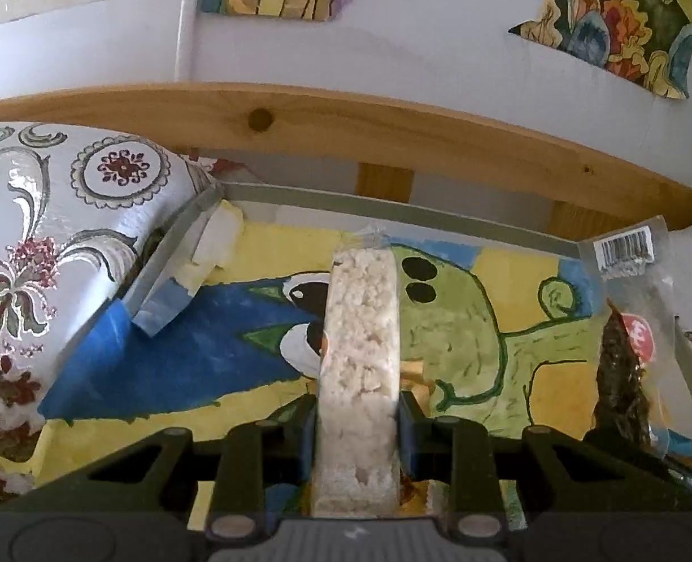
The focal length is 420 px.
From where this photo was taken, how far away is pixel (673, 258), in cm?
The camera is 27.8 cm from pixel (673, 258).
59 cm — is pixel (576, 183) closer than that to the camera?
yes
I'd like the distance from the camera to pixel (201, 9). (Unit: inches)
Pixel (201, 9) sits about 12.4 in away.
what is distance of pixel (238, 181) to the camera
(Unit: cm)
The depth is 32.6 cm.
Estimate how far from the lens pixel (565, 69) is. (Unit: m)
Somewhere near 0.342 m.
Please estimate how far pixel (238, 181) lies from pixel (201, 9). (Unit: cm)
~18.1 cm
